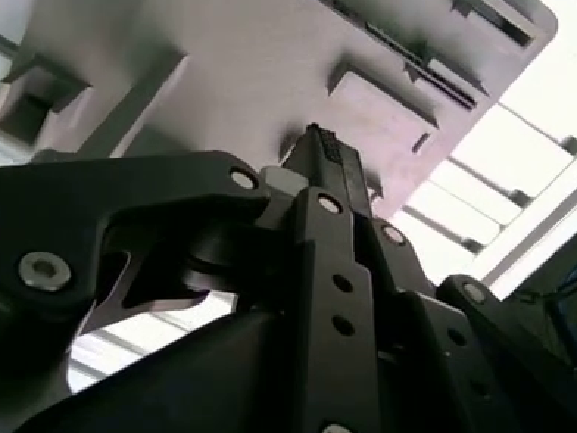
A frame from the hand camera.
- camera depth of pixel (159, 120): 30.6 centimetres
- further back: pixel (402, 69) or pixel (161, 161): pixel (402, 69)
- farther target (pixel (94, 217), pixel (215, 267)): pixel (215, 267)
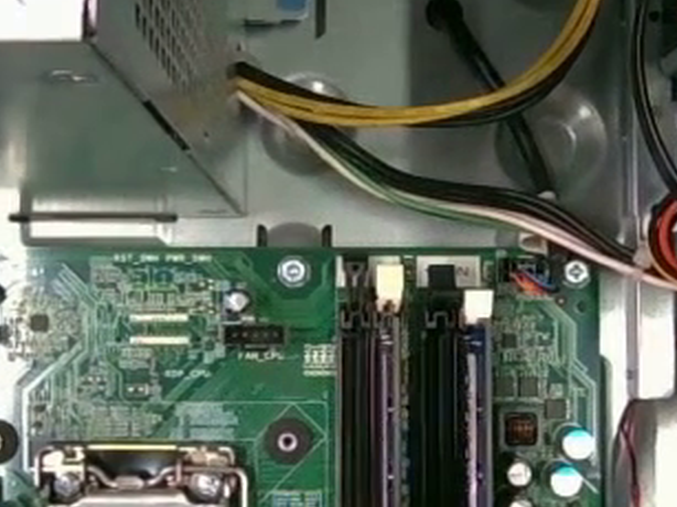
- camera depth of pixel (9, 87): 10.2 centimetres
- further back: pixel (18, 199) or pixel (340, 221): pixel (340, 221)
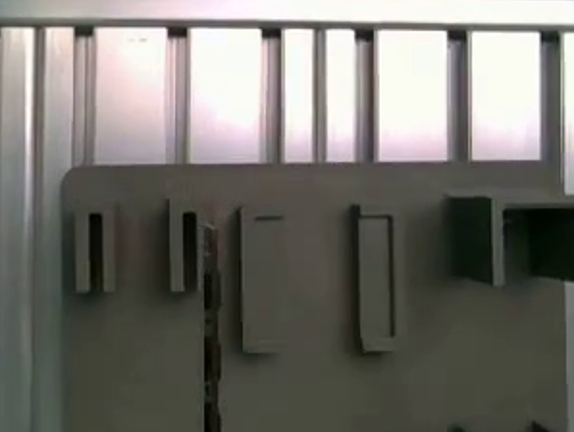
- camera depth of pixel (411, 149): 33.0 centimetres
